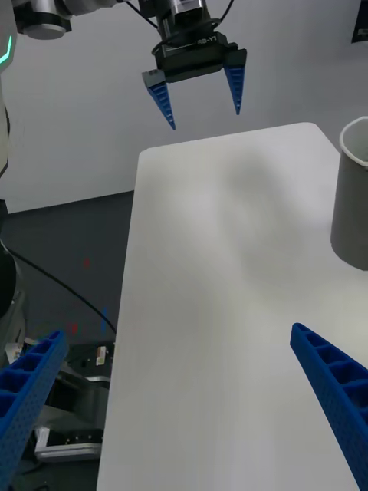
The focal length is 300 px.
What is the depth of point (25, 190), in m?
2.046
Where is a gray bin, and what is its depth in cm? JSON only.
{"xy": [354, 199], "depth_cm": 49.0}
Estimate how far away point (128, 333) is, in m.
0.553
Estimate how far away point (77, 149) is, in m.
1.876
